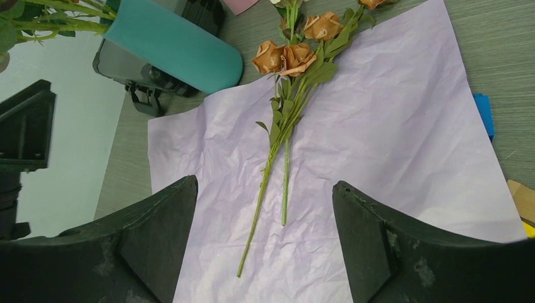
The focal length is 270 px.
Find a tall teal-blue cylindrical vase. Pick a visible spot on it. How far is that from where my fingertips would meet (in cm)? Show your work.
Where the fingertips would meet: at (263, 183), depth ≈ 14.9 cm
Tall teal-blue cylindrical vase: at (149, 31), depth ≈ 37.1 cm
Forward = object depth - fingertip depth = 37.1 - 14.9 = 22.2 cm
Right of the fingertips ≈ -16.0 cm
Down from the fingertips ≈ -18.3 cm
Total distance = sqrt(forward^2 + right^2 + down^2) = sqrt(22.2^2 + (-16.0)^2 + (-18.3)^2) = 32.9 cm
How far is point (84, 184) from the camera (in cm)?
78.9
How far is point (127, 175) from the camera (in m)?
0.676
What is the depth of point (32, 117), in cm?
30.6
